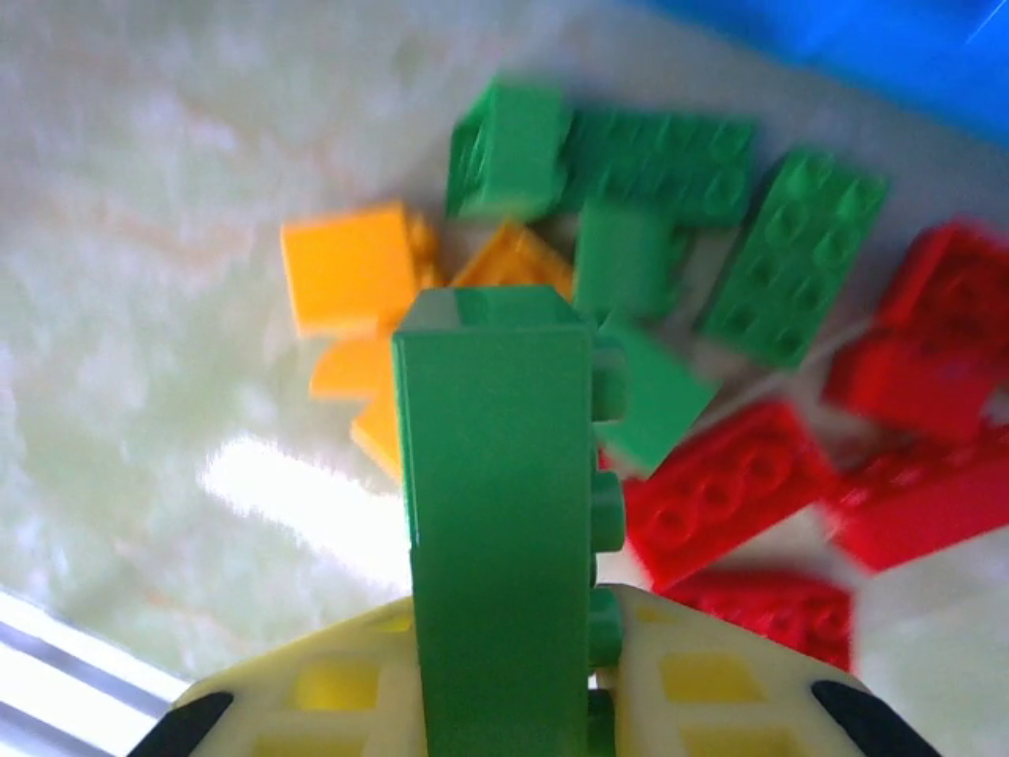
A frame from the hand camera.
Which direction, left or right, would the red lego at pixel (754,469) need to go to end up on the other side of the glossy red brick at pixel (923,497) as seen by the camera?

Right

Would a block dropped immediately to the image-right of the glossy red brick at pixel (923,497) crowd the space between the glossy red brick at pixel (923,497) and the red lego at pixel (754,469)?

No

